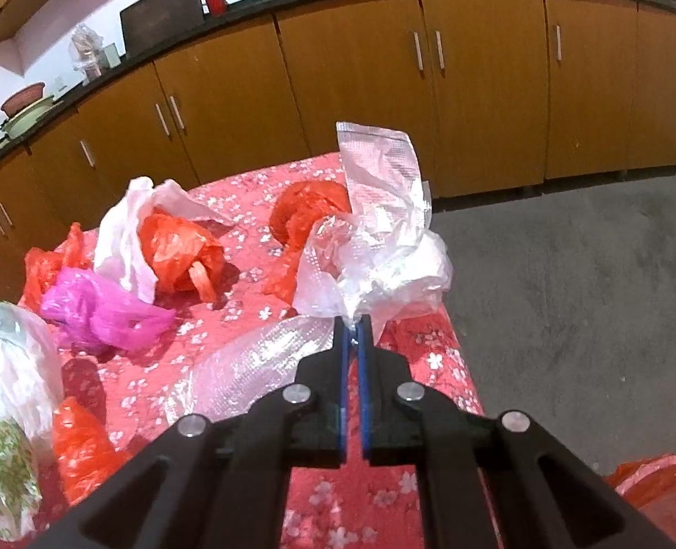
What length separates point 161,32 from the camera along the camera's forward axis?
41.27 inches

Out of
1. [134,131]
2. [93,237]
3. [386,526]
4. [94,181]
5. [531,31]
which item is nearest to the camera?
[386,526]

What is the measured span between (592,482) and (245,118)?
101.9 cm

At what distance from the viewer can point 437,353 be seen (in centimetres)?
18.1

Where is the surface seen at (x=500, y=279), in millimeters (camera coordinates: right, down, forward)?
(442, 20, 848)

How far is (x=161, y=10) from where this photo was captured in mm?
991

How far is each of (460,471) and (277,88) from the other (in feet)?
3.150

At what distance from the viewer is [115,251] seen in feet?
0.721

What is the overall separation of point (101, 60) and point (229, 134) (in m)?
0.910

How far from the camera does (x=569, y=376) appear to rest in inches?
23.37

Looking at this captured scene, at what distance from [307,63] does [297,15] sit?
5.55 inches

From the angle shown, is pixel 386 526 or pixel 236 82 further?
pixel 236 82

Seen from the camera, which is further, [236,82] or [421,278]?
[236,82]

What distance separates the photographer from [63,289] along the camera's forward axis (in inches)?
8.03

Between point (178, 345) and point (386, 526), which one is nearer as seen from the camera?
point (386, 526)

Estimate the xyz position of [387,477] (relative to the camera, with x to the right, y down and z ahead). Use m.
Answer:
(0.021, 0.095, 0.135)

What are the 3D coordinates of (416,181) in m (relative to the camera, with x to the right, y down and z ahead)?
(0.040, -0.046, 0.163)

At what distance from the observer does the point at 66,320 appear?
0.660 ft

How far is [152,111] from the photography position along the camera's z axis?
844 millimetres

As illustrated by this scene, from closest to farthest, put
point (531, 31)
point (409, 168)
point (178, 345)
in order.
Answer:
point (409, 168)
point (178, 345)
point (531, 31)

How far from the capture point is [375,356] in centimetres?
10.0

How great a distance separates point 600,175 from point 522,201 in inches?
17.50

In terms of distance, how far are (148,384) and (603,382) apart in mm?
809
